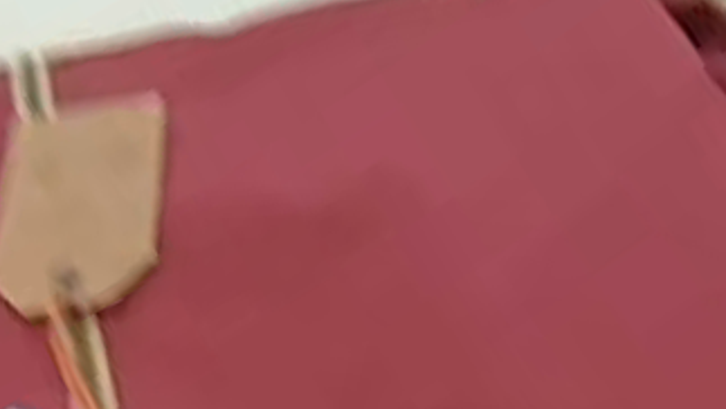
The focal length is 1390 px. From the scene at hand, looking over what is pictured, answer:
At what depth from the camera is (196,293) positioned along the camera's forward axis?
0.451 metres

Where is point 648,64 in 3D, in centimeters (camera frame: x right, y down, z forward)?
(10.7, -5.3, 52.8)

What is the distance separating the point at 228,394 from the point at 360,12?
0.645 feet

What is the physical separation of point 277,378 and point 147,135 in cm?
12.1

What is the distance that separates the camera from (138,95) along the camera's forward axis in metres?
0.519

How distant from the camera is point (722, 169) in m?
0.480

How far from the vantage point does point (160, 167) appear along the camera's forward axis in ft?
1.603

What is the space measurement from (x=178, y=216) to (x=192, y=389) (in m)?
0.071

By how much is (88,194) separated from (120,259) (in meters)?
0.034

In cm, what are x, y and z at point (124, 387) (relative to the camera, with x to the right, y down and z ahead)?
(-7.5, 5.7, 43.1)

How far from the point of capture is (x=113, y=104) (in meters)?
0.517

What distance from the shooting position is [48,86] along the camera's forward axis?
0.537m

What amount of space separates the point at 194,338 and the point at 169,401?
24mm

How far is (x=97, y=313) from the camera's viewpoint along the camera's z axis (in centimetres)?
45.1

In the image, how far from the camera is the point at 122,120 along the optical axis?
1.665 ft

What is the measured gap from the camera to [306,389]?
1.372 feet

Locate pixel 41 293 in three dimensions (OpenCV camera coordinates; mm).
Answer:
(-107, 29, 456)
